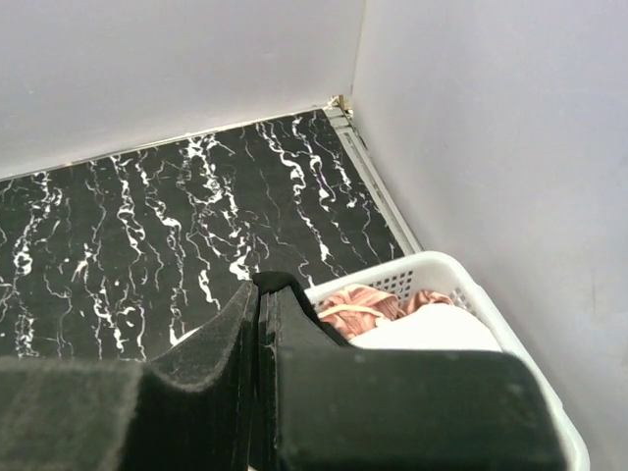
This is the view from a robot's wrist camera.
Does the camera see the surface at (373, 245) from a shorter distance than the surface at (505, 411)? no
Estimate how far the surface at (210, 141) lies from the surface at (167, 229) in the physical scene. Report lengths in millimetres. A rough figure will do. Answer in a sentence. The real-world distance between the surface at (167, 229) and the surface at (210, 141) is approximately 194 mm.
I need the depth offset of the surface at (337, 64) relative to the surface at (563, 230), please. Report lengths in millimetres. A rough figure will do. Answer in a sentence. The depth offset of the surface at (337, 64) relative to the surface at (563, 230) is 358 mm.
Which one's nearer, the surface at (514, 155) or the surface at (210, 141)? Answer in a sentence. Looking at the surface at (514, 155) and the surface at (210, 141), what sits nearer the lens is the surface at (514, 155).
Say how far the surface at (514, 155) is from the surface at (563, 230). Report lengths in millimetres. A rough figure will do. Answer in a sentence. The real-world distance between the surface at (514, 155) and the surface at (563, 230) is approximately 90 mm.
Could you check if the surface at (167, 229) is closer to the camera than 2000 mm? yes
